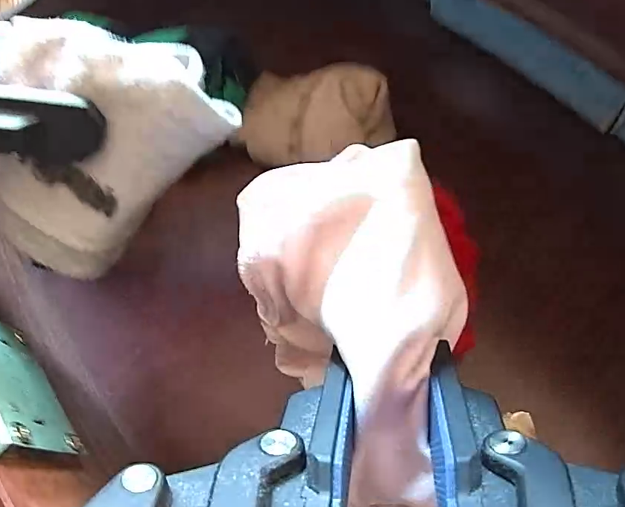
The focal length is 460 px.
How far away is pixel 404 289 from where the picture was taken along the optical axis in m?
0.096

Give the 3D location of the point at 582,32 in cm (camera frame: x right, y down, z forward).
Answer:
(7.8, -6.6, 10.7)

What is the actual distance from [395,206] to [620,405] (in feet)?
0.452

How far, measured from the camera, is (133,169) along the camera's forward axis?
14.0 centimetres

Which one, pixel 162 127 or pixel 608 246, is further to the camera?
pixel 608 246

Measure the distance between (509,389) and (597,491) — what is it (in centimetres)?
10.8

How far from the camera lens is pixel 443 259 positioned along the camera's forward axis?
0.104 metres

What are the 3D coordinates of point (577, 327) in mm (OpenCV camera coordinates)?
(109, 32, 166)

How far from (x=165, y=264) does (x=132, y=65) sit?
0.363 ft

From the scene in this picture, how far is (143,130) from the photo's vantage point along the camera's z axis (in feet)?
0.433

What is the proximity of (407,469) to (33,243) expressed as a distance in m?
0.148

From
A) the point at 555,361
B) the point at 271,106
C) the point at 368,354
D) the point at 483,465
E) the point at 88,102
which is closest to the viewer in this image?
the point at 483,465

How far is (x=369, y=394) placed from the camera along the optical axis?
0.092m

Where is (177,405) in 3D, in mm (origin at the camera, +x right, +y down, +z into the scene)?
(-59, 64, 183)

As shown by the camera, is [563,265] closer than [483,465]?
No

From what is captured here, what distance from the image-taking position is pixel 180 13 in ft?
0.936

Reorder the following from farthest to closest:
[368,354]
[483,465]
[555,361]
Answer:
1. [555,361]
2. [368,354]
3. [483,465]

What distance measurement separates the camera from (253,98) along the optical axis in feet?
0.735

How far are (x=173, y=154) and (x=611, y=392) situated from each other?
19.0cm

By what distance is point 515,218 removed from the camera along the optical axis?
0.621ft

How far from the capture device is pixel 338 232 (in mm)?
108

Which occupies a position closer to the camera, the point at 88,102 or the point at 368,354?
the point at 368,354
